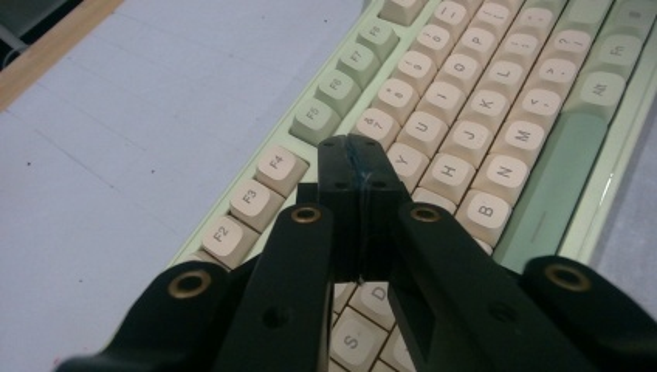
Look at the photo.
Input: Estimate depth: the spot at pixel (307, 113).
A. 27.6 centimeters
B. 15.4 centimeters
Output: B.
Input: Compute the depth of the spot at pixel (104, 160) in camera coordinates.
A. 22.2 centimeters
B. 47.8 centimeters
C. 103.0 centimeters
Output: A.
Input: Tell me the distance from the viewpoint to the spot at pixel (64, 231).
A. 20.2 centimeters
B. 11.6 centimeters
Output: A.
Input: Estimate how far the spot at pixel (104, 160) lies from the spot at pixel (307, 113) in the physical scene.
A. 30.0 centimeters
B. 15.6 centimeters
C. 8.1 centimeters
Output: B.
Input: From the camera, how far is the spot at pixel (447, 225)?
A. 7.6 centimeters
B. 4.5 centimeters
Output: A.
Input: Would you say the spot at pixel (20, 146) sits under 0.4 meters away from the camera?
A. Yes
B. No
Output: A.
